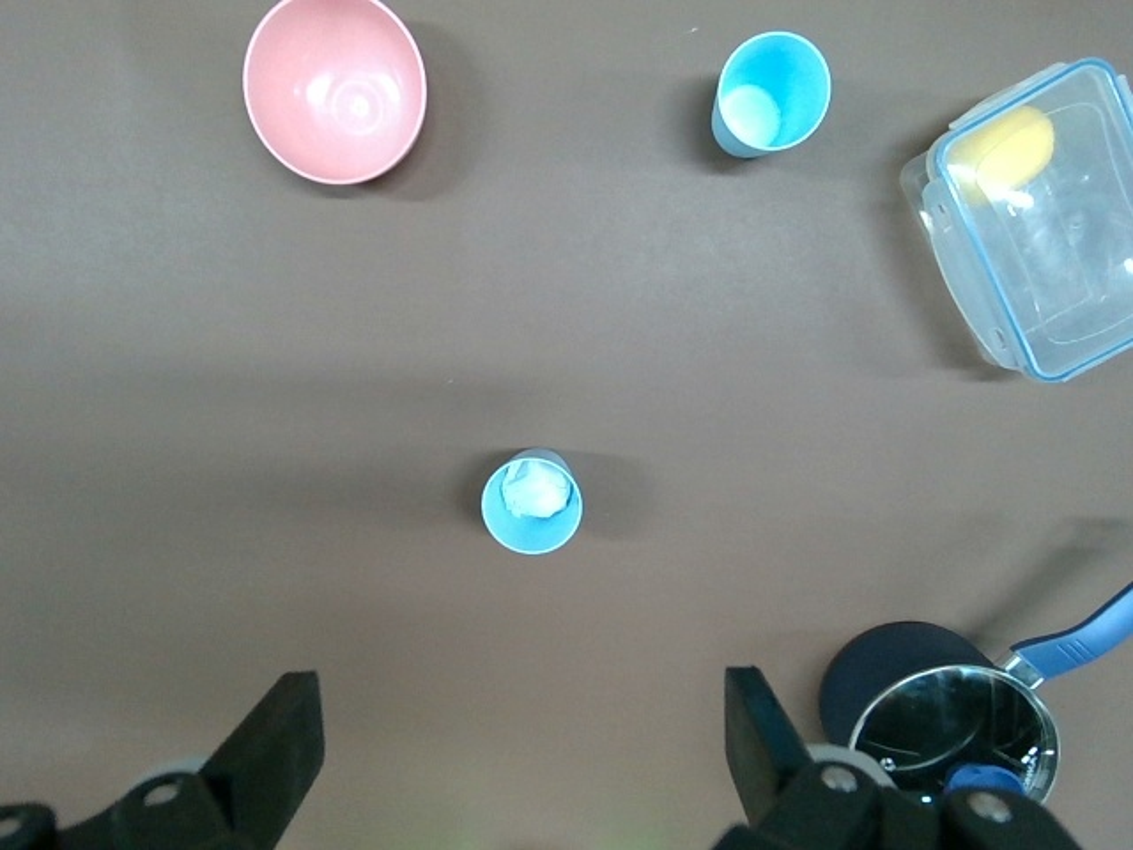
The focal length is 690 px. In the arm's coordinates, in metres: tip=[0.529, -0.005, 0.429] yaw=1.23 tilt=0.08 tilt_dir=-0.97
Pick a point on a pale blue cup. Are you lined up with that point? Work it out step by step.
Pale blue cup: pixel (531, 503)
Spot straight below the gripper: (576, 408)
Offset right in the picture ≈ -0.037 m
Offset up in the picture ≈ -0.078 m
Picture right, in the arm's axes = (cos(yaw), sin(yaw)) = (cos(1.23), sin(1.23)) = (0.334, 0.942)
Picture up, in the arm's axes = (-sin(yaw), cos(yaw)) = (-0.942, 0.334)
Move = offset right × picture right + offset up × picture up = -0.037 × (0.334, 0.942) + (-0.078) × (-0.942, 0.334) = (0.061, -0.061) m
Target = tip + move = (0.529, -0.005) + (0.061, -0.061) = (0.590, -0.066) m
Length of the move = √(0.061² + (-0.061)²) = 0.086 m
Lined up (within 0.02 m)? 0.086 ≥ 0.02, so no
